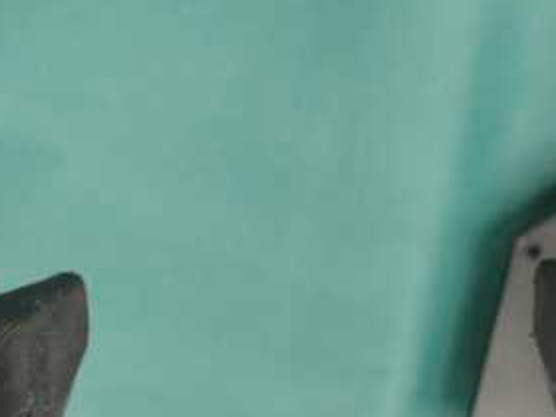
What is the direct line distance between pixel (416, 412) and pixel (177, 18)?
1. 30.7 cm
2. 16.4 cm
2
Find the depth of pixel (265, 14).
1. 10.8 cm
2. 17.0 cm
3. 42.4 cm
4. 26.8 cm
3
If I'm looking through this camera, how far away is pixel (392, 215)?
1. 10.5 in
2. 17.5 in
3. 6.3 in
2
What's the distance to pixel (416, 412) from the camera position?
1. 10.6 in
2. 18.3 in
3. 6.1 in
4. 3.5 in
2
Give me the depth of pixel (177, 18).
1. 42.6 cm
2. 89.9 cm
1
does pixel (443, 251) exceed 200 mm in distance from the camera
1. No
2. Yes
2
